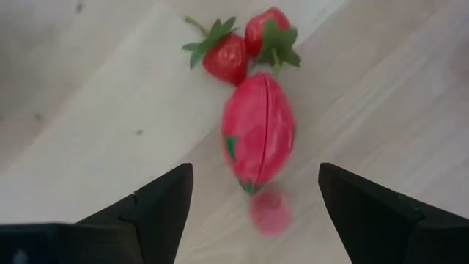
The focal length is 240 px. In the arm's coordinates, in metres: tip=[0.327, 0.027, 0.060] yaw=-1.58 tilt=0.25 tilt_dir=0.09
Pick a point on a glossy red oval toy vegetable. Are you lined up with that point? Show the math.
Glossy red oval toy vegetable: at (258, 132)
Where the gripper would land: (255, 162)
Error right in the image ≈ 0.002 m
Error up in the image ≈ 0.018 m
Image right, in the arm's axes = (cos(yaw), sin(yaw)) = (cos(-1.58), sin(-1.58)) = (-0.009, -1.000)
Image up, in the arm's axes = (-sin(yaw), cos(yaw)) = (1.000, -0.009)
Move = error right * image right + error up * image up = 0.002 * (-0.009, -1.000) + 0.018 * (1.000, -0.009) = (0.018, -0.002) m
Target = tip + move = (0.327, 0.027) + (0.018, -0.002) = (0.345, 0.025) m
Length of the move = sqrt(0.018^2 + (-0.002)^2) = 0.018 m
Lined up (within 0.02 m)? 0.018 < 0.02, so yes
